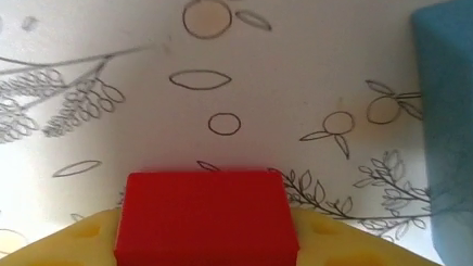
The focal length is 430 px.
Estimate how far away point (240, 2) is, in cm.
7.4
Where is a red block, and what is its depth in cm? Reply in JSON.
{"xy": [208, 245], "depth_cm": 7.2}
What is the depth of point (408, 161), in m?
0.090
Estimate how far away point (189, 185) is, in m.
0.086
